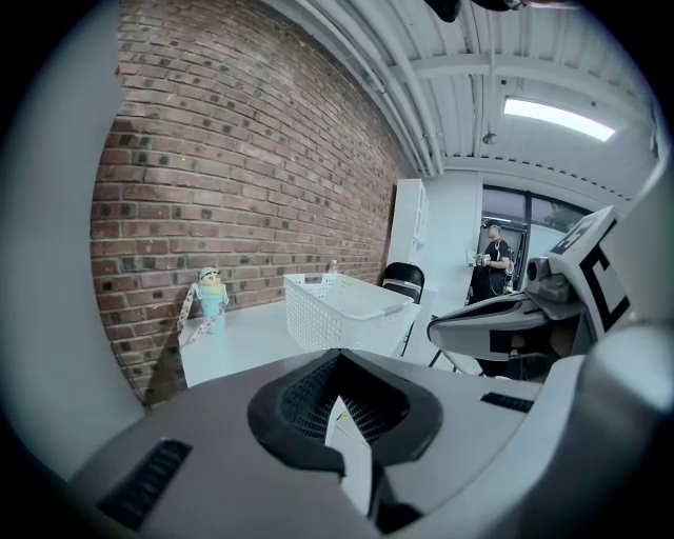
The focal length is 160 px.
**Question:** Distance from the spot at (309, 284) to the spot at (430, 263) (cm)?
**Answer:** About 257.9 cm.

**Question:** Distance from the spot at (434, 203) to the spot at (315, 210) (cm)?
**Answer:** About 249.3 cm.

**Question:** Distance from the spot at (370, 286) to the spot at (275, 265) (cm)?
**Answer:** About 48.2 cm.

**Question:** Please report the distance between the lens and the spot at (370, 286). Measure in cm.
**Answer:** It's roughly 54.8 cm from the lens.

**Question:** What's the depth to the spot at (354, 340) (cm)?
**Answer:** It's 28.9 cm away.

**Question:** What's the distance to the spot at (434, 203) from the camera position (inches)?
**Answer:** That's 93.4 in.

